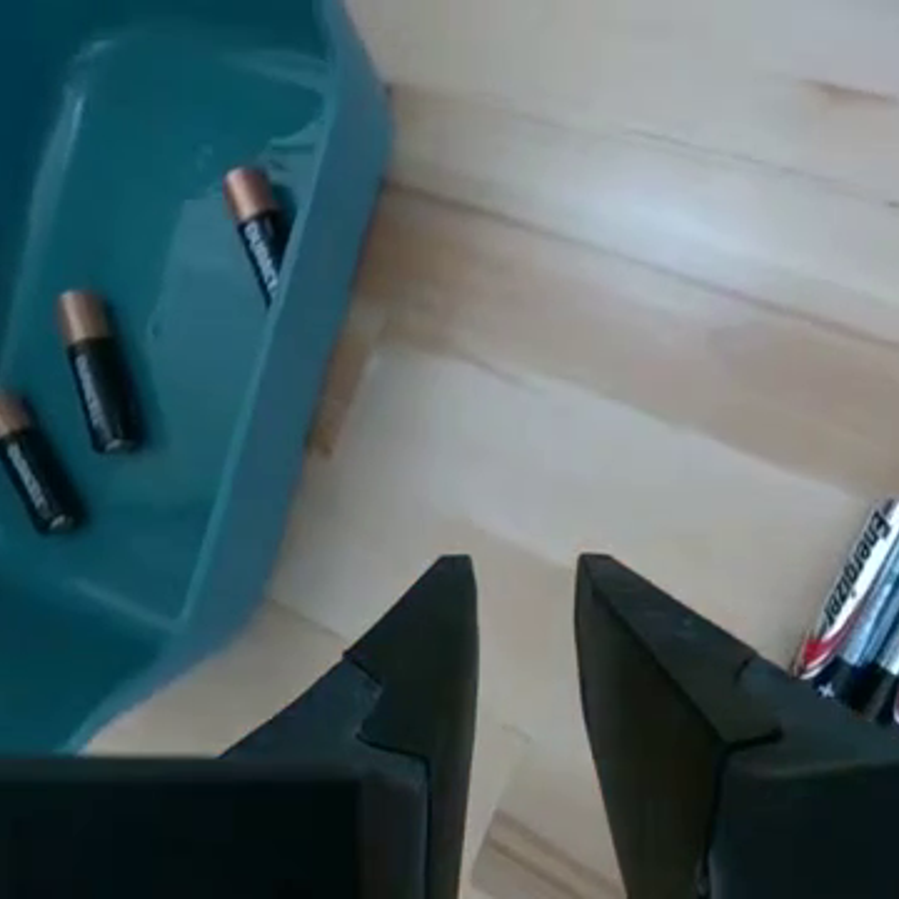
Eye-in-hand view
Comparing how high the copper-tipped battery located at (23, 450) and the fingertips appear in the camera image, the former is higher.
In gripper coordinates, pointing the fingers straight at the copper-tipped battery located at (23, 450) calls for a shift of 0.139 m to the left and 0.029 m down.
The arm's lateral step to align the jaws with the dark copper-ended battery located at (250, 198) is 0.064 m to the left.
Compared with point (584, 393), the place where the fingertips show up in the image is lower.
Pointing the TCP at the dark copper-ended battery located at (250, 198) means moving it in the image up.
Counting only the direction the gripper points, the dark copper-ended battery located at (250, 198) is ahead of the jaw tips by 0.139 m.
